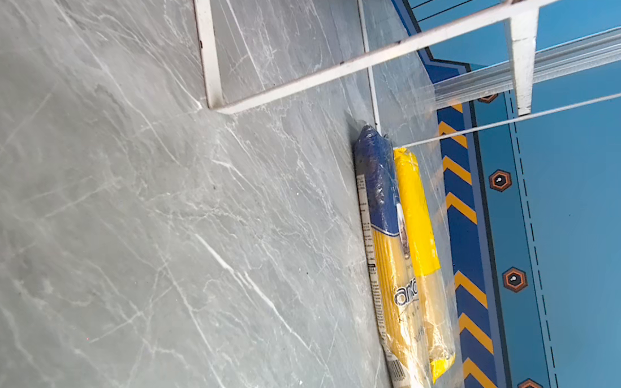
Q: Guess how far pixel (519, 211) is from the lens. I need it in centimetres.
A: About 77.7 cm
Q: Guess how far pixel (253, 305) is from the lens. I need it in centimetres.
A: About 22.3 cm
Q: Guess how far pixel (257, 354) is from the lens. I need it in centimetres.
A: About 21.9 cm
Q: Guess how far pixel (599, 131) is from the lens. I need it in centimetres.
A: About 73.8 cm
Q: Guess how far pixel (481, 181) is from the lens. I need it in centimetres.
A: About 82.9 cm
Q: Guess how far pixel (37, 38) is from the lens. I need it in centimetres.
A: About 14.5 cm
